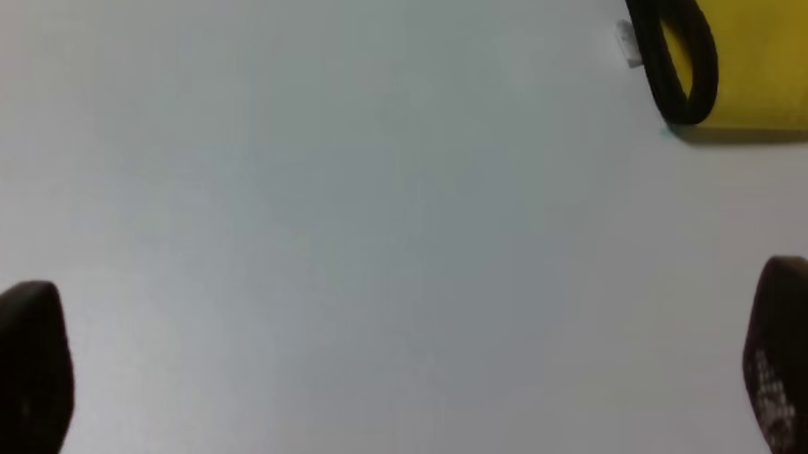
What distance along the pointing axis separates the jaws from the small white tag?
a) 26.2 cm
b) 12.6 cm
a
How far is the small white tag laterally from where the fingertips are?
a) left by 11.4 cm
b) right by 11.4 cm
b
